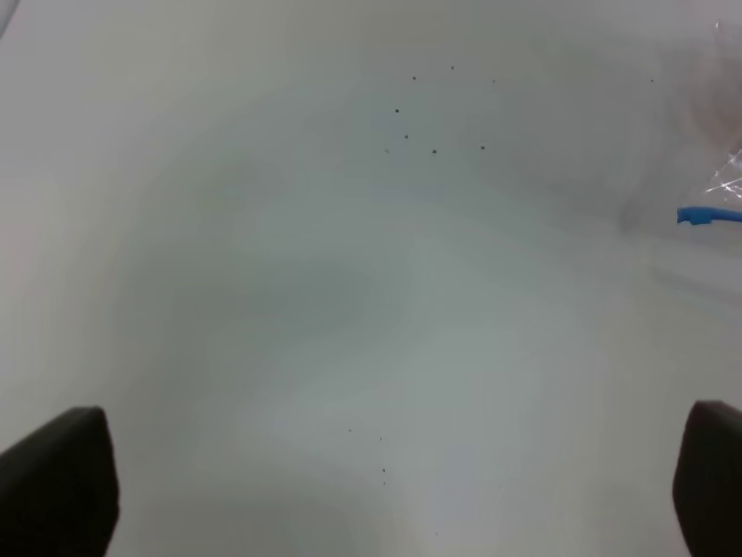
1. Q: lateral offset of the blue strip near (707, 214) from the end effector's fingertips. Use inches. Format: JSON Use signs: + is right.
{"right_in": 8.3}
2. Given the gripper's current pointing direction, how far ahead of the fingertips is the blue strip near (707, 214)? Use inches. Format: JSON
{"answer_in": 13.1}
